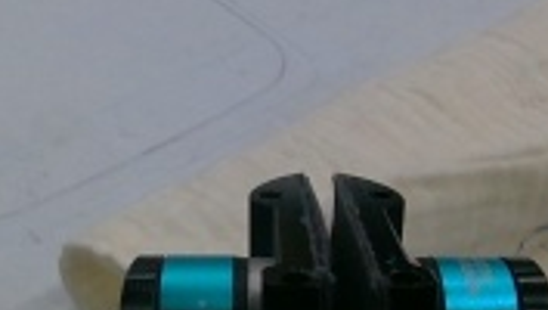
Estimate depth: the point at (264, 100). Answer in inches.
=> 9.3 in
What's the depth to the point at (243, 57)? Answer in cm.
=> 25.4 cm
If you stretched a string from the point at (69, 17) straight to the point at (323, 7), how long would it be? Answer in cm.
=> 10.4 cm
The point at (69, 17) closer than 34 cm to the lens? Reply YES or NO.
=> YES
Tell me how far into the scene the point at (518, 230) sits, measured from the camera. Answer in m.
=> 0.191 m
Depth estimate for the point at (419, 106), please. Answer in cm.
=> 22.4 cm
